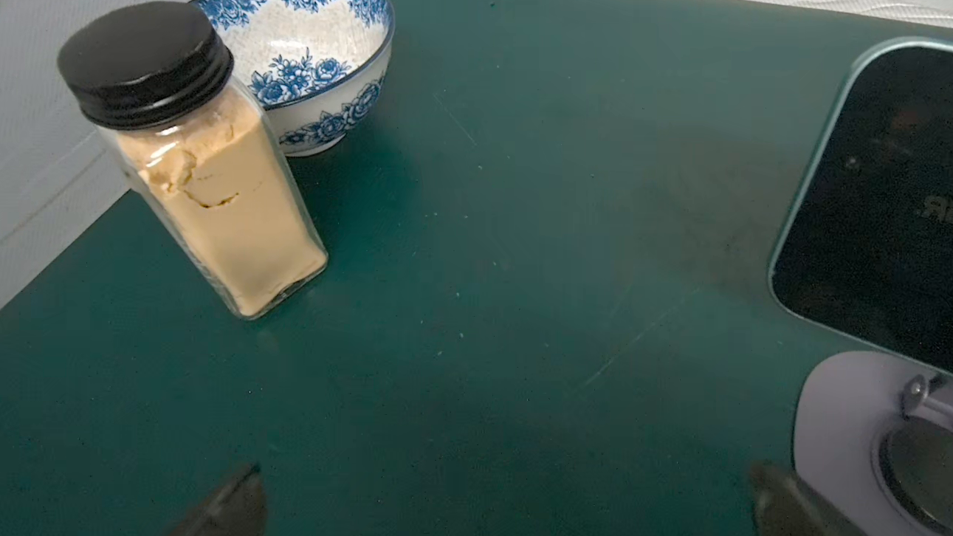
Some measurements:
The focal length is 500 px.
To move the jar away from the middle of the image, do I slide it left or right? left
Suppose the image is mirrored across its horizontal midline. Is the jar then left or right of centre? left
